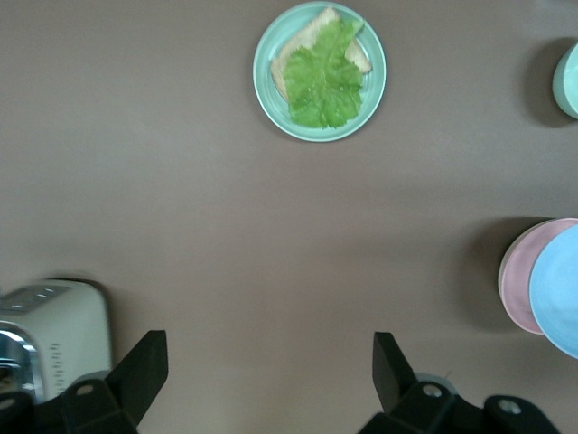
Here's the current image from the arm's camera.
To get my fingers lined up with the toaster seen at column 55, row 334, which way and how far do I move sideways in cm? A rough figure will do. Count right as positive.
-31

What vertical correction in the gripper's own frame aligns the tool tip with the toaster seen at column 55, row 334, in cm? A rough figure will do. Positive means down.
11

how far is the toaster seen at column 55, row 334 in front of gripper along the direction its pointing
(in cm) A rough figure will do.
29

